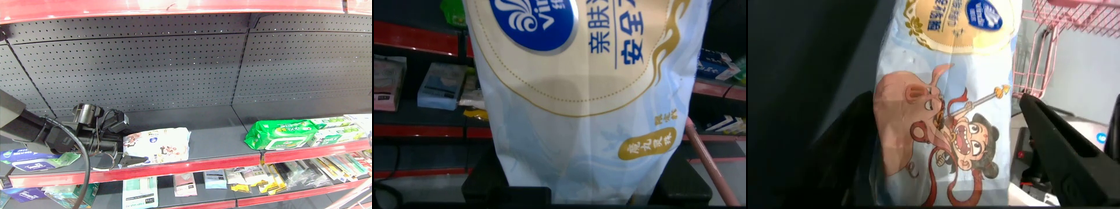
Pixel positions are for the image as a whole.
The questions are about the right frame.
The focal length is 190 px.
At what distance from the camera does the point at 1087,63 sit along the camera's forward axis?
108.3cm

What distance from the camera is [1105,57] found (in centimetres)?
108.3

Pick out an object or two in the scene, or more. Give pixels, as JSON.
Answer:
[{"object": "pink wire cart", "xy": [1078, 17]}]
